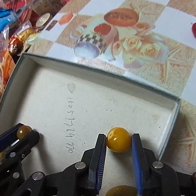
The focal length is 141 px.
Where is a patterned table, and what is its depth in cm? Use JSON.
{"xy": [144, 49], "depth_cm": 15.6}
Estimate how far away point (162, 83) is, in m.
0.142
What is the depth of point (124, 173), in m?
0.128
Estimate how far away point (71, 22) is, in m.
0.199
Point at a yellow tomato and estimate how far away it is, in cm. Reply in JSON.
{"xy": [118, 138], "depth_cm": 11.1}
